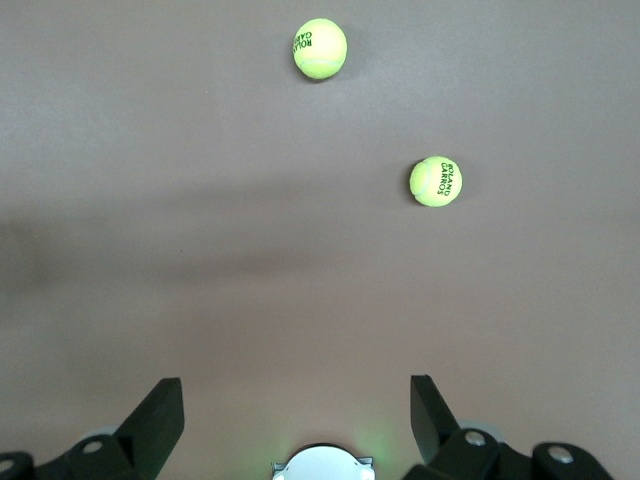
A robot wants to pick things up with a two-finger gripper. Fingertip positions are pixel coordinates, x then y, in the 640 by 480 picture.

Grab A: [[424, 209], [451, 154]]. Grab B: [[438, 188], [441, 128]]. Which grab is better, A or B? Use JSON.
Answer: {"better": "A", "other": "finger_hits_object"}

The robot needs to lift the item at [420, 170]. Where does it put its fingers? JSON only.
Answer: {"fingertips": [[417, 208], [450, 151]]}

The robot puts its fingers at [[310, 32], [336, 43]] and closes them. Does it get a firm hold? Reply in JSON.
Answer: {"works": false, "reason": "too_narrow"}

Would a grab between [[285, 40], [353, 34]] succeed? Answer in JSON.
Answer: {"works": true}

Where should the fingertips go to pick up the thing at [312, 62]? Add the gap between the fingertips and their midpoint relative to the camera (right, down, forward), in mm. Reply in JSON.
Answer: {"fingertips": [[286, 50], [353, 49]], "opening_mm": 85, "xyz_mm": [-3, -242, 487]}

